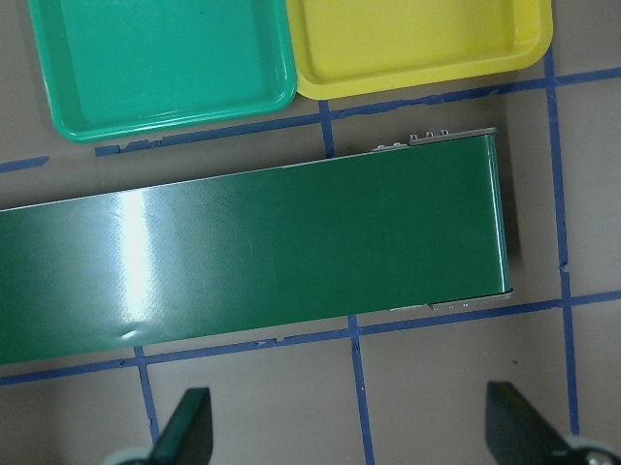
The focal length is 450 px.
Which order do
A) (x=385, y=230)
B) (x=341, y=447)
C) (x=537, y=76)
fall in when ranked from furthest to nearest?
(x=341, y=447), (x=537, y=76), (x=385, y=230)

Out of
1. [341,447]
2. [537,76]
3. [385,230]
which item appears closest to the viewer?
[385,230]

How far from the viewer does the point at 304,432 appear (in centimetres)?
52.3

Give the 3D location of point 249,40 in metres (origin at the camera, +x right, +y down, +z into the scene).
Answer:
(-0.064, -0.197, 0.461)

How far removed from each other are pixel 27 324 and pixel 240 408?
23.9 cm

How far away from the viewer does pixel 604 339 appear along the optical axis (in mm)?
504

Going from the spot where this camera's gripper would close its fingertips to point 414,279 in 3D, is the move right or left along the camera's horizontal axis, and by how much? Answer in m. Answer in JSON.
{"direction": "right", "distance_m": 0.084}

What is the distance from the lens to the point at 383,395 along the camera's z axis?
1.692ft

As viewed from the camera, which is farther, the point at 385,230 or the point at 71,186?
the point at 71,186

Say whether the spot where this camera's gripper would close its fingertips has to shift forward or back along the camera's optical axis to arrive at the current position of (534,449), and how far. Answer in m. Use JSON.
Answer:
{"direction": "back", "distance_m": 0.047}

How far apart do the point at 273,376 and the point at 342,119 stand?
29.6cm

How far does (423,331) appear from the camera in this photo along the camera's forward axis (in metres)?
0.505

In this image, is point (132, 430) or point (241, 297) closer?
point (241, 297)

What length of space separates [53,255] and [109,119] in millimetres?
152

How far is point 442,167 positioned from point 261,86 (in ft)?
0.663

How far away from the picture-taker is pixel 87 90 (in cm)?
47.3

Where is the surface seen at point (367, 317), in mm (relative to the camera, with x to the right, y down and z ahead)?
(61, 95, 503)

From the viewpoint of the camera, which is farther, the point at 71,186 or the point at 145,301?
the point at 71,186

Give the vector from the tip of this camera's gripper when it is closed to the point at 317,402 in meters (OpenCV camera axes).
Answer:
(-0.006, 0.138, 0.358)

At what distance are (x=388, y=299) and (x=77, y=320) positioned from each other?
0.299 m

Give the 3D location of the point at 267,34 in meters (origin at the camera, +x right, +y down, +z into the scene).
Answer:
(-0.046, -0.201, 0.458)

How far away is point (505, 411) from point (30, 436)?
1.931ft

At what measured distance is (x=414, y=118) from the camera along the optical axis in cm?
47.5

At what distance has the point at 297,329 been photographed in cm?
50.6

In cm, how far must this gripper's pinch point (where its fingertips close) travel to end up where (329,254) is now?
26.5

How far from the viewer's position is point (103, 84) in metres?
0.472

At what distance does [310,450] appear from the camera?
0.526 meters
